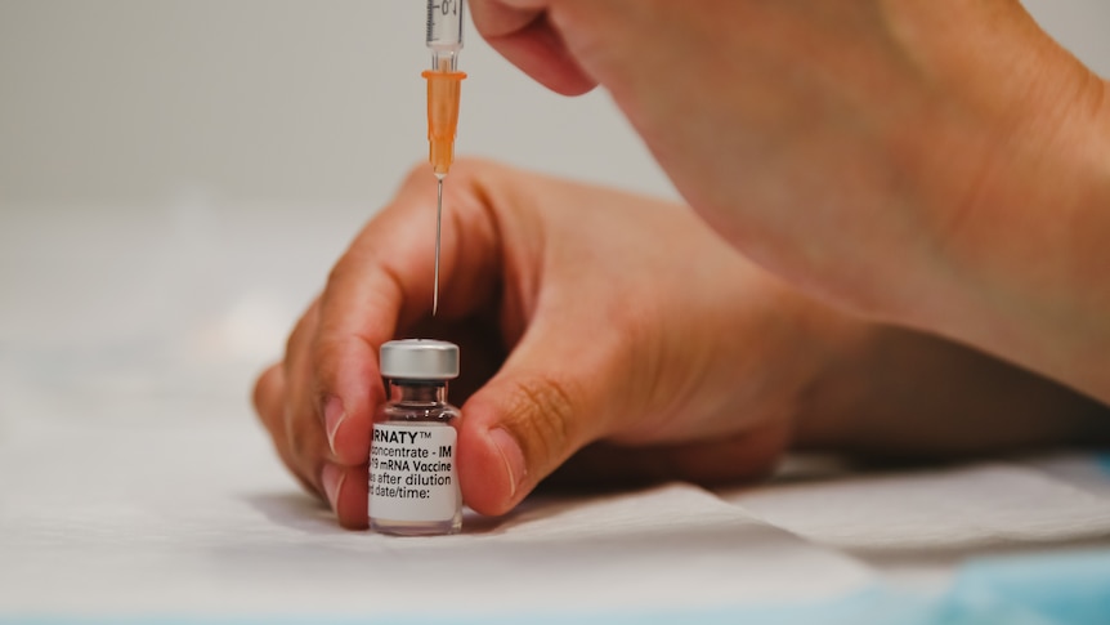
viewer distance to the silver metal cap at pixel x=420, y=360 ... 31.2 centimeters
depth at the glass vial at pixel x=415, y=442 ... 30.9 centimeters
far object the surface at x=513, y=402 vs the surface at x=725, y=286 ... the surface at x=725, y=286
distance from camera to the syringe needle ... 34.0 centimeters
